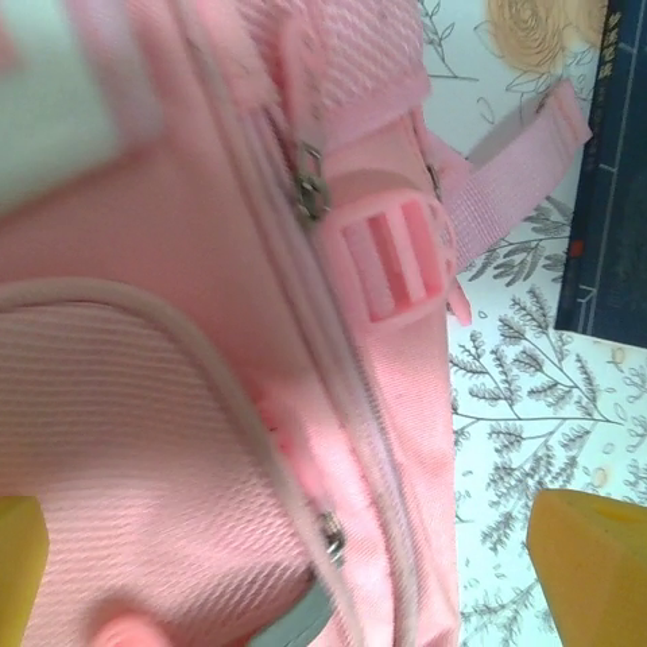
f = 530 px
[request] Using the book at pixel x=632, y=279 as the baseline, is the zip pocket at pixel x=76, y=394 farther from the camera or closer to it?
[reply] closer
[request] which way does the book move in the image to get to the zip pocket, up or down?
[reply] down
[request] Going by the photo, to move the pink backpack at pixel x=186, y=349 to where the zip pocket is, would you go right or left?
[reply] left
